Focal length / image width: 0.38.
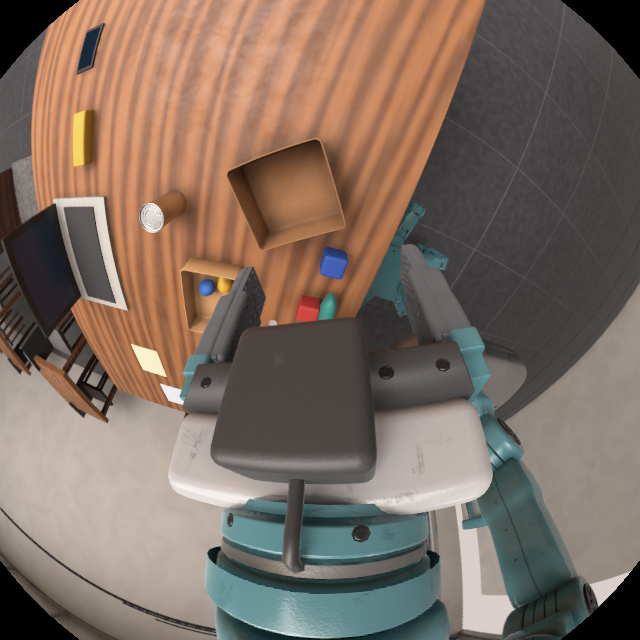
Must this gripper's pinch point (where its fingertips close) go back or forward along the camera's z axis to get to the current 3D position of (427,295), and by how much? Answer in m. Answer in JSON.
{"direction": "back", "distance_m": 0.053}

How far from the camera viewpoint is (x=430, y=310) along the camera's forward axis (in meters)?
0.10

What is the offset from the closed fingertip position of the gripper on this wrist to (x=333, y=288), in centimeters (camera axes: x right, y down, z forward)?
(2.7, -4.4, 41.8)

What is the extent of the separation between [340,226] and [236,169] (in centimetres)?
21.3

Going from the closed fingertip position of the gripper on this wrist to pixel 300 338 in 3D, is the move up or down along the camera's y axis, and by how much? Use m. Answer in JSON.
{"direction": "down", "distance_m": 0.036}

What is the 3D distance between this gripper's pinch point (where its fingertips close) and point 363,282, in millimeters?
420

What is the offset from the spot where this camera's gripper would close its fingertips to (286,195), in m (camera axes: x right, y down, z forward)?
(-0.070, -0.208, 0.263)

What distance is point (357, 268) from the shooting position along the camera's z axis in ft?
1.75

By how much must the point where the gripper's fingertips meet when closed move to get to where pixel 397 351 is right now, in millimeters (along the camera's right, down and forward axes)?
(19, 41, -83)

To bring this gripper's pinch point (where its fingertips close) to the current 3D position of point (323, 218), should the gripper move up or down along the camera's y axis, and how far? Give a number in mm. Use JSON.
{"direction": "up", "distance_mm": 168}

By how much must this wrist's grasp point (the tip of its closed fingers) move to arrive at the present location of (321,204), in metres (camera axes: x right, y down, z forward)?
(-0.003, -0.193, 0.277)

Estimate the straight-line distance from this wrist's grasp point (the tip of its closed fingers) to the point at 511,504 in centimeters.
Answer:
35.6

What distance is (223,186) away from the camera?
1.316 ft

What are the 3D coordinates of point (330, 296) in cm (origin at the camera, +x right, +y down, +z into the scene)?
(2.4, -5.4, 55.0)

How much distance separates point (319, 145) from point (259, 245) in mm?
215

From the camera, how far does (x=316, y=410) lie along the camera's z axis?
1.61 inches

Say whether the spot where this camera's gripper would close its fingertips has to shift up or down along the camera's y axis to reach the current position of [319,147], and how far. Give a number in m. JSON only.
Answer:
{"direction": "up", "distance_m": 0.276}

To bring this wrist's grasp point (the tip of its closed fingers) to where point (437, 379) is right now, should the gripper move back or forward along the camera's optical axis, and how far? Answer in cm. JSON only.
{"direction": "back", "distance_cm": 9.3}

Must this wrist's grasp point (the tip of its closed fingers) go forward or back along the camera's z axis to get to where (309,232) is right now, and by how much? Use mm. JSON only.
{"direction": "forward", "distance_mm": 253}
